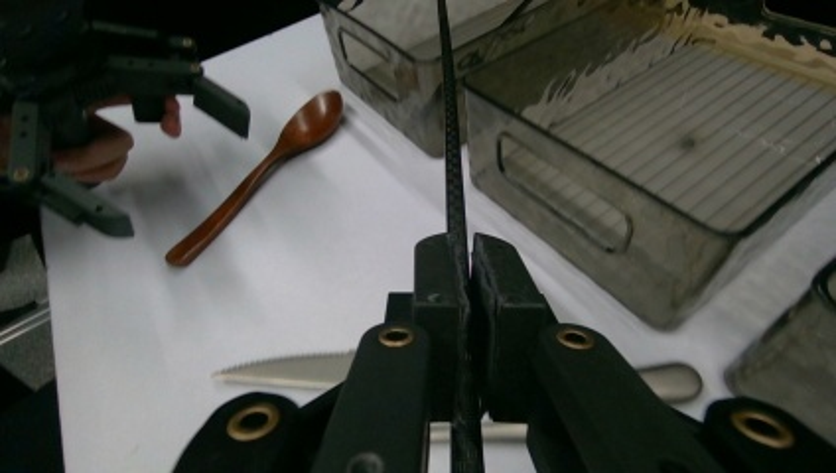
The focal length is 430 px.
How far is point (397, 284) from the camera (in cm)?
24.7
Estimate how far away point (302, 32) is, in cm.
47.3
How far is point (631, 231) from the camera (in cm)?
18.2
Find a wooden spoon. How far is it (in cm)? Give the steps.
Position in the image: (312, 125)
Edges: (171, 266), (340, 97)
Apparent span = √((340 − 171)² + (266 − 97)²) = 239 px
Physical span ≈ 17.8 cm
Depth = focal length × physical span ÷ apparent span = 430 × 17.8 ÷ 239 = 32.0 cm
